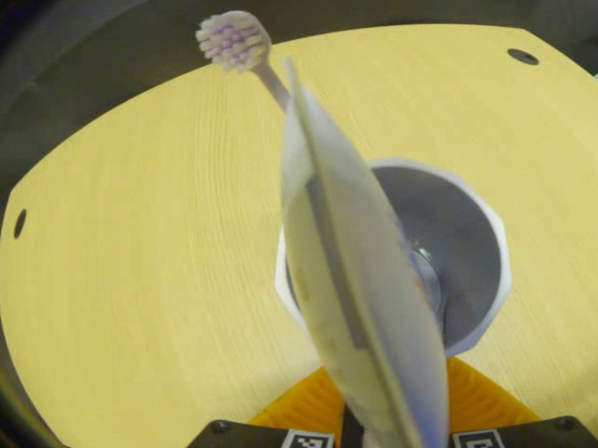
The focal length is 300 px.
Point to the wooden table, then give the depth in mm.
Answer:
(153, 244), 270 mm

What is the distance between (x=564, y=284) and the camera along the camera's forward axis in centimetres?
16.7

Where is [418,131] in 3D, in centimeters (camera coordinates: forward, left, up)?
(26.1, -11.1, 10.6)

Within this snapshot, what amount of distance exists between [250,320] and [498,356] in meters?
0.190

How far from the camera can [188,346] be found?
0.221 m

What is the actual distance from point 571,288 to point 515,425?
0.653 feet

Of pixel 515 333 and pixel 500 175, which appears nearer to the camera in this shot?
pixel 515 333

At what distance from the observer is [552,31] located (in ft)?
1.044

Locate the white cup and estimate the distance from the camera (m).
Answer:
[450,253], 0.130 m

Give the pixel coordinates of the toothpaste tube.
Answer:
(357, 290)

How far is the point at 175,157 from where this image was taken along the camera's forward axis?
31.2 centimetres

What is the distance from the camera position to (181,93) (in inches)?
14.78

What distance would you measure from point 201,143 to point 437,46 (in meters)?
0.361

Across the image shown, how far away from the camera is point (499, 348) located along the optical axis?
0.535 ft

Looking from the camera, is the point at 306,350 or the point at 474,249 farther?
the point at 306,350

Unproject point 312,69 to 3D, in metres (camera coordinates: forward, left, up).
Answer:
(0.341, -0.001, 0.227)

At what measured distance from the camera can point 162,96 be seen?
15.13 inches

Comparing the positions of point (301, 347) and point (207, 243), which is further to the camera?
point (207, 243)

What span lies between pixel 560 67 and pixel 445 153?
376 millimetres

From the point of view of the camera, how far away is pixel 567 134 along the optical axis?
0.227 metres
